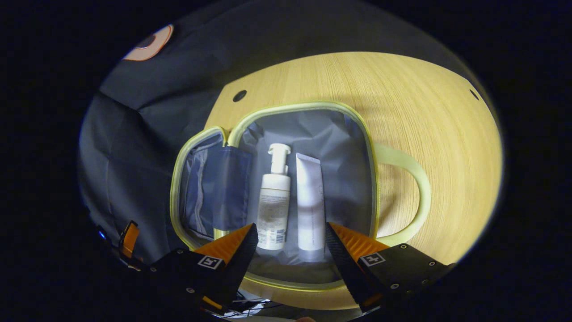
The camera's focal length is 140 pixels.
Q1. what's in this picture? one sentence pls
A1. A gripper with two orange-and-black jaws is over an open, pale yellow-green-trimmed bag holding a white pump bottle and a white tube.

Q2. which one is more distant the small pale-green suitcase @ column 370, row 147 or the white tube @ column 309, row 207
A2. The white tube

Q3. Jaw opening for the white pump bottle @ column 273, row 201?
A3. Approx. 4.5 centimeters

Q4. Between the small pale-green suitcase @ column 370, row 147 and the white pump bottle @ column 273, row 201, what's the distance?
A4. Approx. 14.9 centimeters

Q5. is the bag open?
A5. Yes, the bag is open and its grey lining is showing.

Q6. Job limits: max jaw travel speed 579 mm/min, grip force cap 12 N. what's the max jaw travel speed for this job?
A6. 579 mm/min

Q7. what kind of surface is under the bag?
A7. A light wood-grain tabletop

